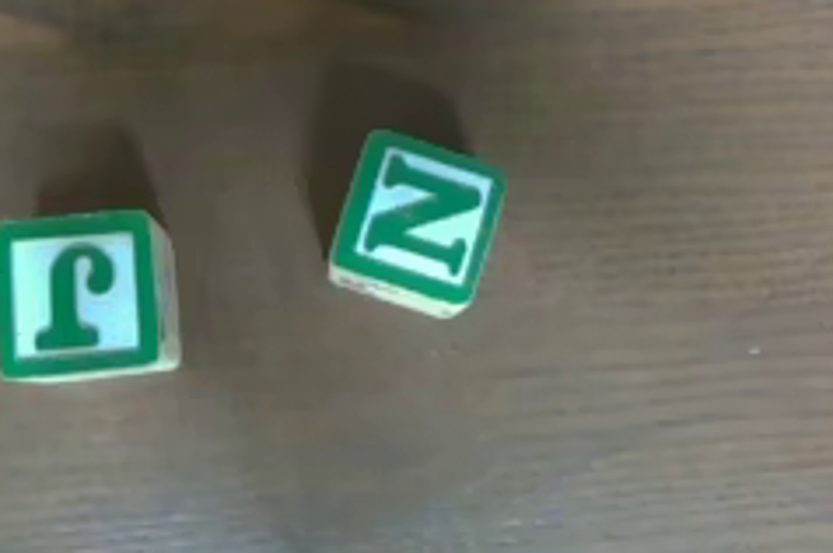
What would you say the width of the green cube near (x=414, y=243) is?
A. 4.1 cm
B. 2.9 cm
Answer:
B.
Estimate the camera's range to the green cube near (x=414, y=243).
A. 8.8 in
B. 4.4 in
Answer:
A.
